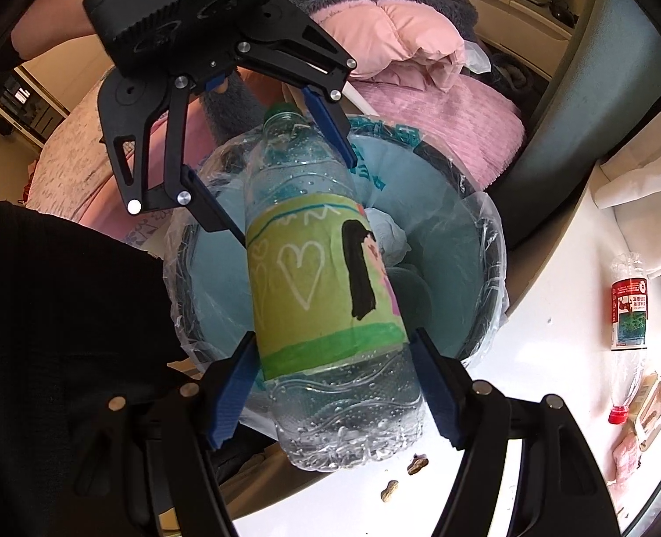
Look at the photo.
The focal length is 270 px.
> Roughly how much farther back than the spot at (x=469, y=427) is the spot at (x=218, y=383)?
21 millimeters
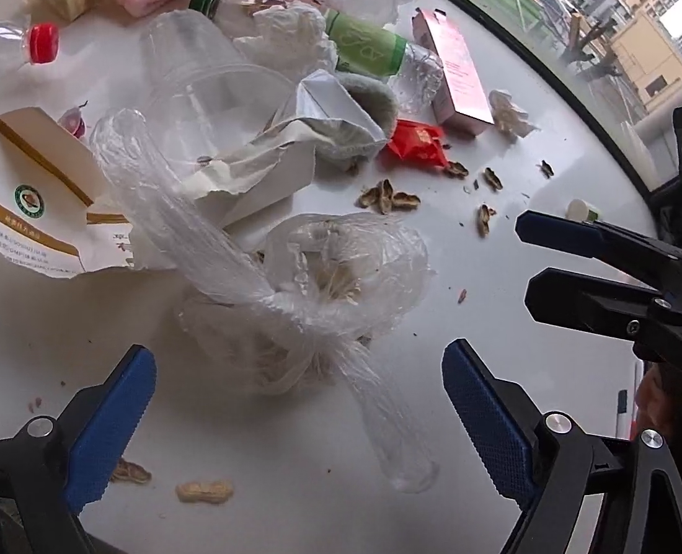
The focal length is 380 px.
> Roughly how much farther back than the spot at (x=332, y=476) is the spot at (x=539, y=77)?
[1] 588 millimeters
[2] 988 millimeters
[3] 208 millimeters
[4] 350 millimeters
4
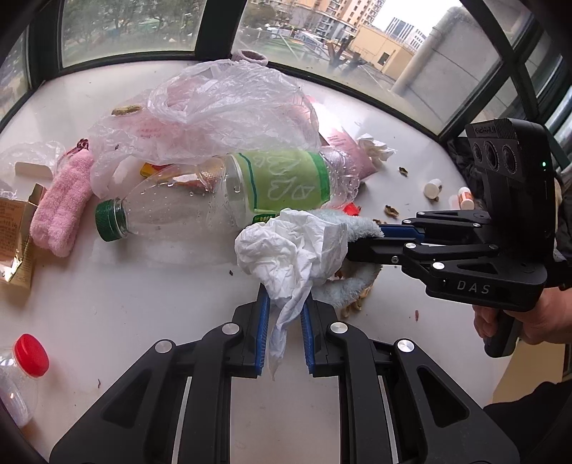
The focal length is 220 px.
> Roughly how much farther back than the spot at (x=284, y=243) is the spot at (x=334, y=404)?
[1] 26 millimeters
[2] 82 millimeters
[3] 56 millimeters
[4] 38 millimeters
4
